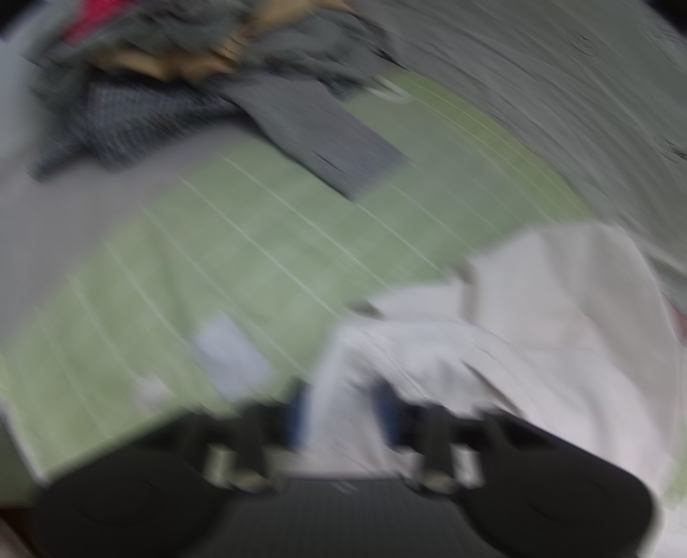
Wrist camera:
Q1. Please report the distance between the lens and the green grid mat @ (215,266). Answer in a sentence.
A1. From the look of it, the green grid mat @ (215,266) is 230 mm from the camera.

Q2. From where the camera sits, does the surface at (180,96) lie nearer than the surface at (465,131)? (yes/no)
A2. Yes

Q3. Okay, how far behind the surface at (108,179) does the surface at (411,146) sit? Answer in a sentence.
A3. From the viewpoint, the surface at (411,146) is farther than the surface at (108,179) by approximately 72 mm.

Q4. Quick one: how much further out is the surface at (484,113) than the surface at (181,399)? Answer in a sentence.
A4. Depth-wise, the surface at (484,113) exceeds the surface at (181,399) by 191 mm.

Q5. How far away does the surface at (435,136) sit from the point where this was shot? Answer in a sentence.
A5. The estimated depth of the surface at (435,136) from the camera is 333 mm.

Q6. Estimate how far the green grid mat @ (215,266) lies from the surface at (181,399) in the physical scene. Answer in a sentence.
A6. The surface at (181,399) and the green grid mat @ (215,266) sit about 102 mm from each other.

